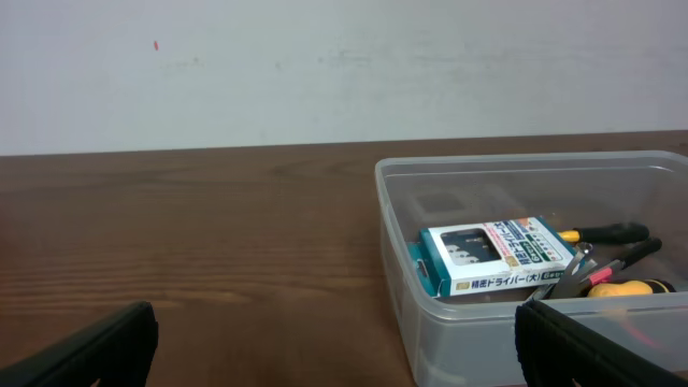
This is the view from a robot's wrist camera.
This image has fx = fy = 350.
Q: Is the container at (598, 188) to the gripper's left or to its right? Reply in plain English.
A: From the hand's current position, the container is to the right.
Q: How deep is the container relative to the fingertips, in the gripper's pointing direction? Reply in plain English.
A: Depth-wise, along the approach, the container lies in front of the fingers by 27.1 cm.
